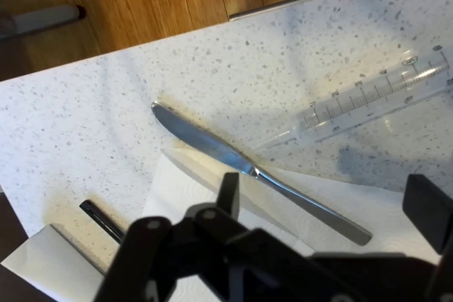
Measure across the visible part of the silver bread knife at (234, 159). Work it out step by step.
Actual size ≈ 22.6 cm
Edges: (152, 109), (368, 241)
Size in pixels = √((368 - 152)² + (241 - 109)²) = 253 px
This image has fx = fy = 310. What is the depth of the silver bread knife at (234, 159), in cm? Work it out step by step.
Distance = focal length × actual size / size in pixels = 310 × 22.6 / 253 = 27.7 cm
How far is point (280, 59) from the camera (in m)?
0.240
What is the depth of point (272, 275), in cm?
7.9
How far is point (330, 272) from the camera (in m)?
0.082
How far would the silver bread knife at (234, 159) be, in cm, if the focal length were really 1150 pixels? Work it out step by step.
Distance = focal length × actual size / size in pixels = 1150 × 22.6 / 253 = 102.7 cm
